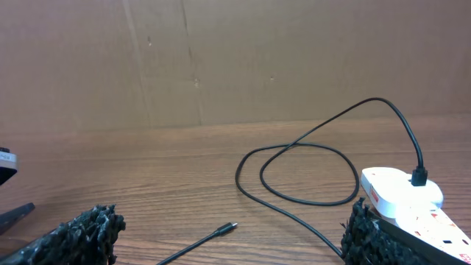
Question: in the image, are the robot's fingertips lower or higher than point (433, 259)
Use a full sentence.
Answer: In the image, the robot's fingertips appear higher than point (433, 259).

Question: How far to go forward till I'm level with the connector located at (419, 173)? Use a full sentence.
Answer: The approach-axis offset between the TCP and the connector located at (419, 173) is 6.5 in.

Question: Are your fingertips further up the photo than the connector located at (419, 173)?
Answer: No.

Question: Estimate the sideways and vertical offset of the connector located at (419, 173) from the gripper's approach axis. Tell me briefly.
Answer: Shift 8.7 in to the right and 3.5 in down.

